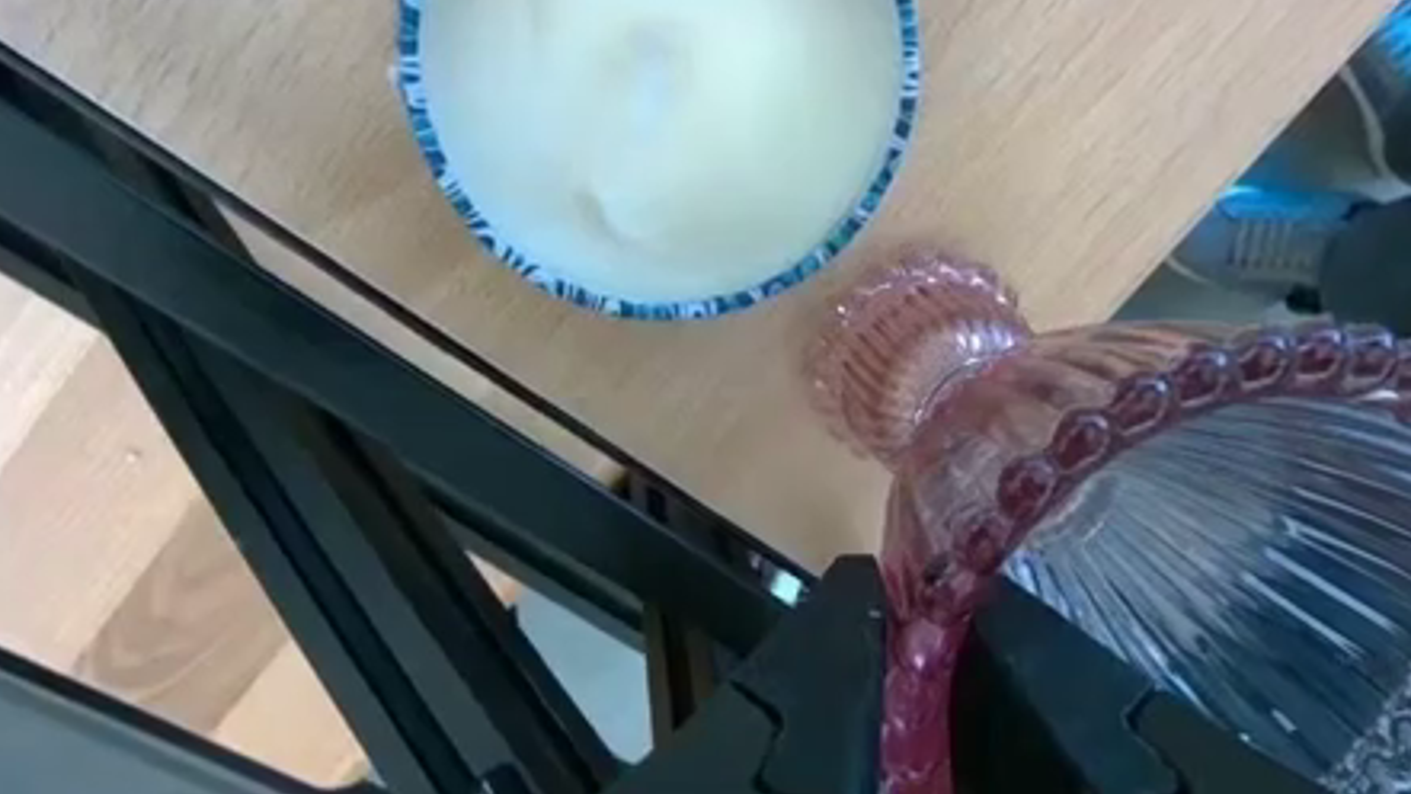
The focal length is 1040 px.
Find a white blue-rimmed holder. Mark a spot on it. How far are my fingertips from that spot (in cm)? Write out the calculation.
Where the fingertips would meet: at (902, 601), depth ≈ 11.0 cm
White blue-rimmed holder: at (654, 72), depth ≈ 12.6 cm
Ahead = object depth − fingertip depth = 12.6 − 11.0 = 1.6 cm
Right of the fingertips ≈ -2.9 cm
Down from the fingertips ≈ -6.2 cm
Distance = √(ahead² + right² + down²) = √(1.6² + (-2.9)² + (-6.2)²) = 7.0 cm
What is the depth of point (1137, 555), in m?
0.125
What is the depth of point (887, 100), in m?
0.126
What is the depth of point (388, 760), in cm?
14.5
